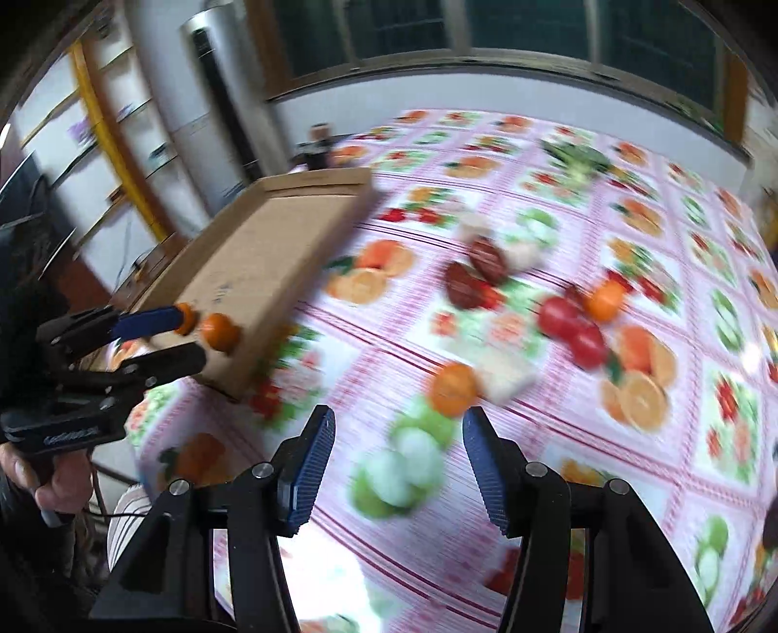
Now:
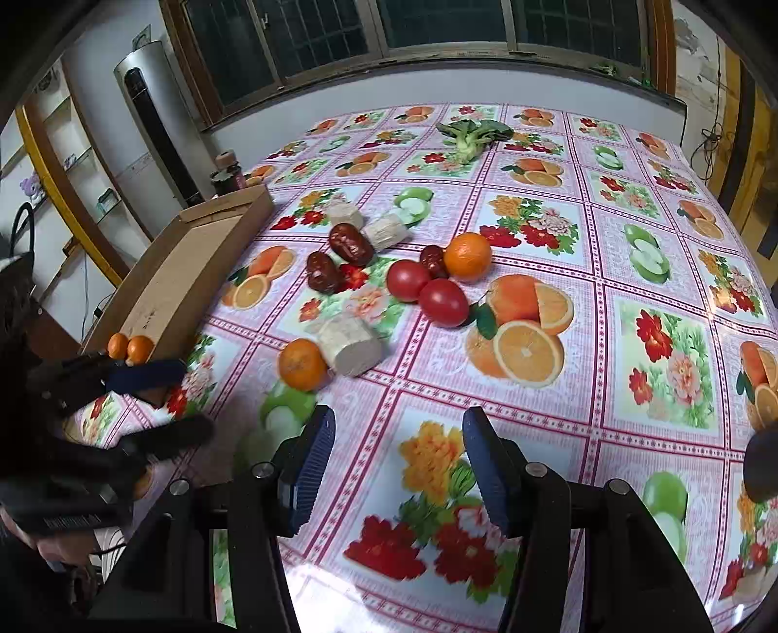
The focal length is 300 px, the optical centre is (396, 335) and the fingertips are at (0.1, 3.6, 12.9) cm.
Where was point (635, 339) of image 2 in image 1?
[714, 401]
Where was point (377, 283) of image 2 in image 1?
[515, 308]
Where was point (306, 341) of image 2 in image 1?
[463, 365]
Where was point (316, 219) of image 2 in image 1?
[435, 220]
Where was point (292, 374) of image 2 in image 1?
[446, 399]
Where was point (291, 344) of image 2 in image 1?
[446, 366]
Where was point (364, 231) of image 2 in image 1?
[504, 250]
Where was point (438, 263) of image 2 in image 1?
[580, 304]
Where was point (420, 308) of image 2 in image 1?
[561, 345]
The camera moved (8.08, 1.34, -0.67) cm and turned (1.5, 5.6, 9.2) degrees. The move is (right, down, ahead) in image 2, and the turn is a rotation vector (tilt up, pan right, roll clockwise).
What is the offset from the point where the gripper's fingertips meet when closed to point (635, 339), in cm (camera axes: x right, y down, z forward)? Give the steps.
Match in image 1: (714, 401)
Lens distortion: too large to triangulate
Depth by eye: about 16.0 cm
Right of the camera: about 16.6 cm
Down from the camera: about 0.3 cm
Offset = (right, down, depth) - fingertips = (16.6, 0.3, 16.0) - (0.1, 3.6, 12.9) = (16.5, -3.3, 3.1) cm
Between the fingers? no
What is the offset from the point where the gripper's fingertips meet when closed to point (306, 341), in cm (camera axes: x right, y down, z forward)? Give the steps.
Match in image 1: (463, 365)
Lens distortion: small
Without the rotation = (463, 365) rotated by (-1.5, -5.6, -9.2) degrees = (437, 364)
Shift in x = 437 - 306 = 131 px
Pixels from centre = 437 - 396 = 41 px
Depth = (focal length * move right - pixels from centre * move ahead) / shift = (300 * 8.08 - 41 * (-0.67)) / 131 = (2424 - (-27.47)) / 131 = 2451.47 / 131 = 18.7 cm
Right of the camera: about -5.8 cm
Down from the camera: about 0.4 cm
Offset = (right, down, depth) - fingertips = (-5.8, 0.4, 18.7) - (0.1, 3.6, 12.9) = (-5.9, -3.2, 5.8) cm
Between the fingers? no
